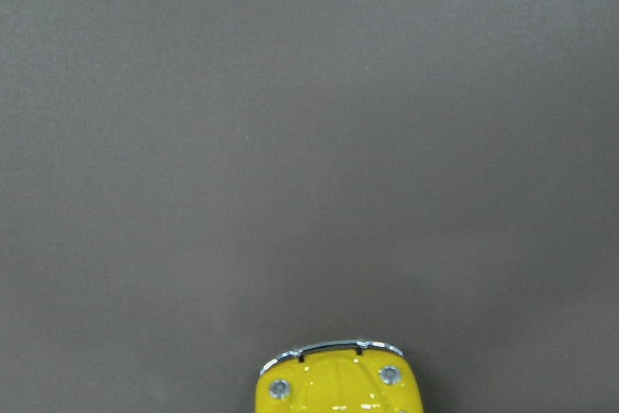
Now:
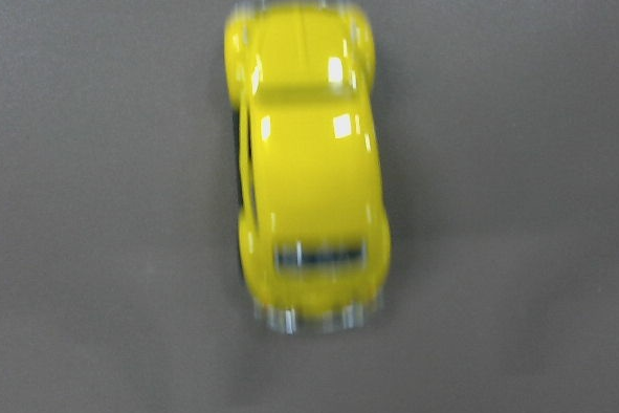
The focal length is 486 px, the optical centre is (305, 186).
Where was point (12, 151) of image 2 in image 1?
[6, 275]
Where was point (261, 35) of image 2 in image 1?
moved
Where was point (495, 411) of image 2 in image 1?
out of view
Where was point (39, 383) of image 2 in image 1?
out of view
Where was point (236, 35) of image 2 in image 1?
moved
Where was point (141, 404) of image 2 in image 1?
out of view
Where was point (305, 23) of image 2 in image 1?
moved
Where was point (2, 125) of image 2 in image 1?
out of view
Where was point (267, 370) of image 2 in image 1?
out of view
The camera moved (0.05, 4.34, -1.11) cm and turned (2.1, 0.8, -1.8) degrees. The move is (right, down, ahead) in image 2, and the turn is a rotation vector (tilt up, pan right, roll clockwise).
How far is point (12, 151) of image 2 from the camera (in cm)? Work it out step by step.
Match in image 1: (6, 275)
Lens distortion: small
With the camera's turn undone = (6, 275) rotated by (-2.1, -0.8, 1.8) degrees = (-9, 285)
Shift in y = 285 - 151 = 134 px
Pixels from centre = 285 - 186 = 99 px
Depth = (focal length * move down - pixels from centre * move ahead) / shift = (486 * 4.34 - 99 * (-1.11)) / 134 = (2109.24 - (-109.89)) / 134 = 2219.13 / 134 = 16.6 cm
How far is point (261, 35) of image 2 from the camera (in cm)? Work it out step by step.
Match in image 1: it moved, so can't triangulate
Depth by eye ~ 14.9 cm
